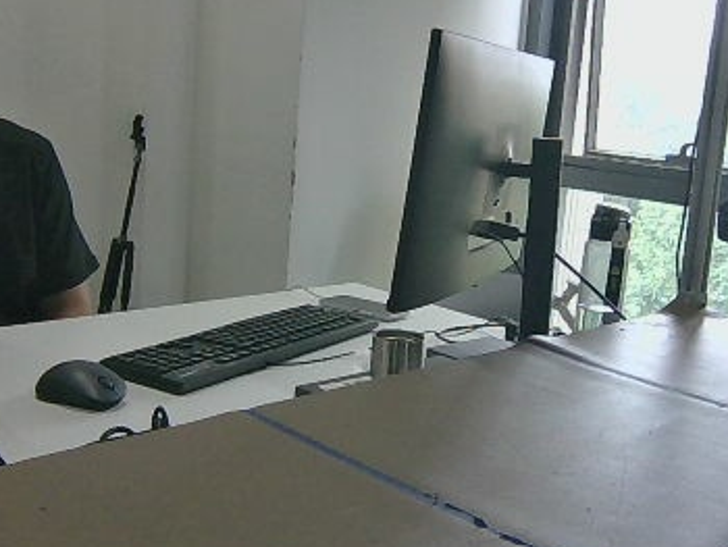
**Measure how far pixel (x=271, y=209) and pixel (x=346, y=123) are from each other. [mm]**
I'd say 308mm.

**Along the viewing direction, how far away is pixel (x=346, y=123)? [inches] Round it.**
Looks like 103in.

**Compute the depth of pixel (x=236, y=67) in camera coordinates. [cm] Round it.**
Looks like 262cm.

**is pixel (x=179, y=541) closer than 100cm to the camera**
yes

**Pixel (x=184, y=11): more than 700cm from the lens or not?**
no

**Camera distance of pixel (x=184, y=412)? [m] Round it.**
Depth: 1.13m.

